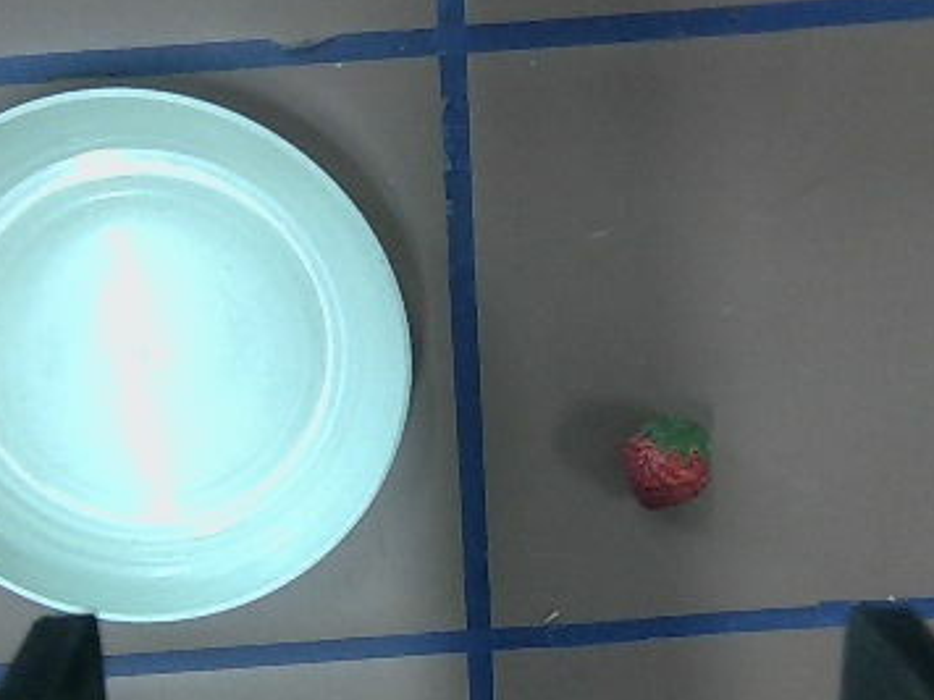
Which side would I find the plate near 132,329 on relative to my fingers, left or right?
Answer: left
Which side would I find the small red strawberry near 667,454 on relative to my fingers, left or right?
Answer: right
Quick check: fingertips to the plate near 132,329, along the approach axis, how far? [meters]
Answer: approx. 0.293 meters
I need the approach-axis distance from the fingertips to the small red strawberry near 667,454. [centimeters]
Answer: approx. 28.6 centimeters
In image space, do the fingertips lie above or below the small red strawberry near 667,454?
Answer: below
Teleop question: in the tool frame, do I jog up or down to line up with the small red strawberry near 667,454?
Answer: down
